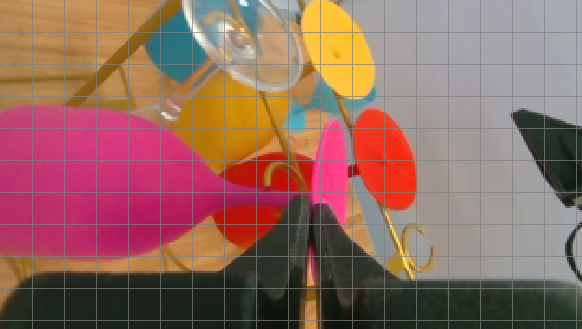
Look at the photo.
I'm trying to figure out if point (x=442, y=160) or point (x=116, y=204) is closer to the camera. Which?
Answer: Point (x=116, y=204).
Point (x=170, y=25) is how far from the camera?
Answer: Approx. 321 millimeters.
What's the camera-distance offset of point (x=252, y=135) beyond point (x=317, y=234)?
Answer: Approx. 228 millimeters.
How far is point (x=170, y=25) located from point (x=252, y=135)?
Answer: Approx. 109 millimeters.
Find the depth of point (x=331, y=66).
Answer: Approx. 268 millimeters.
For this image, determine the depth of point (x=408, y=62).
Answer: Approx. 800 millimeters.
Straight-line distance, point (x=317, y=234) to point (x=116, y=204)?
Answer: Approx. 103 millimeters.
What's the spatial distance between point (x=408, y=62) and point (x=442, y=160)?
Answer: Approx. 211 millimeters.
